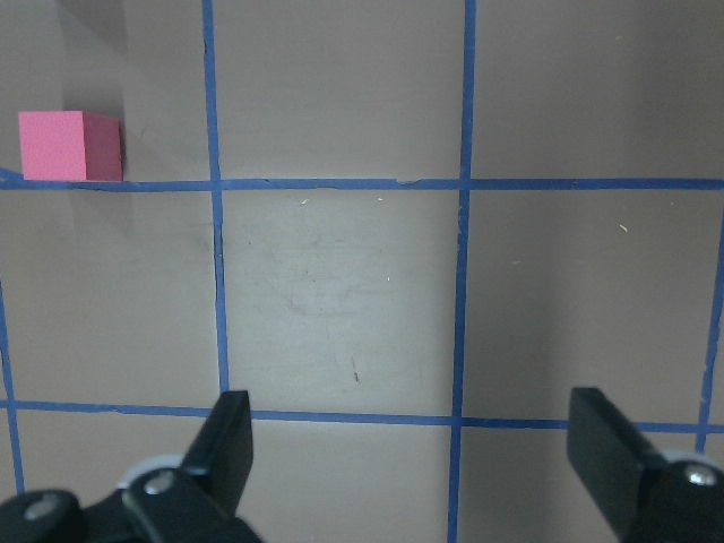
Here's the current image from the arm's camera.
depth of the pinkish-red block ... 0.46 meters.
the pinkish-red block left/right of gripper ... Left.
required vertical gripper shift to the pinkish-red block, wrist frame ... 0.08 meters up.
